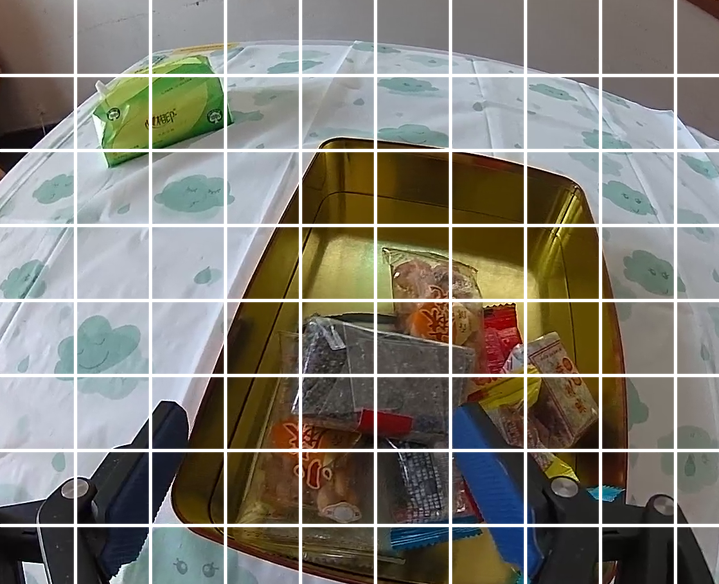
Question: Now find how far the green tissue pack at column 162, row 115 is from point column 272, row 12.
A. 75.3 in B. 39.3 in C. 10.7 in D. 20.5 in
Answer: B.

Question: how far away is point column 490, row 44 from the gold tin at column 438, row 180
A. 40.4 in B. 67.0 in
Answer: A.

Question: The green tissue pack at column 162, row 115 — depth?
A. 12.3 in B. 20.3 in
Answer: A.

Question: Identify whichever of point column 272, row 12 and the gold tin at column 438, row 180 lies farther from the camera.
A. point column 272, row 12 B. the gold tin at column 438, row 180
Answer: A.

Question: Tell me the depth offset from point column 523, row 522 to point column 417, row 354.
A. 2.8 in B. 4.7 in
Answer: A.

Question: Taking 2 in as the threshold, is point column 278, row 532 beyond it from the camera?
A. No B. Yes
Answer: B.

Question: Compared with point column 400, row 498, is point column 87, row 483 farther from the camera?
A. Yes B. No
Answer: B.

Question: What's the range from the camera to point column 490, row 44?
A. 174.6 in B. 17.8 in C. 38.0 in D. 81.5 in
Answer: C.

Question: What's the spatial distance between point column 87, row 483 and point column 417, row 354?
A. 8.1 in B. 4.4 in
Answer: B.

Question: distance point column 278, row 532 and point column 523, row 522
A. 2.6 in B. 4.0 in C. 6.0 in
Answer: B.

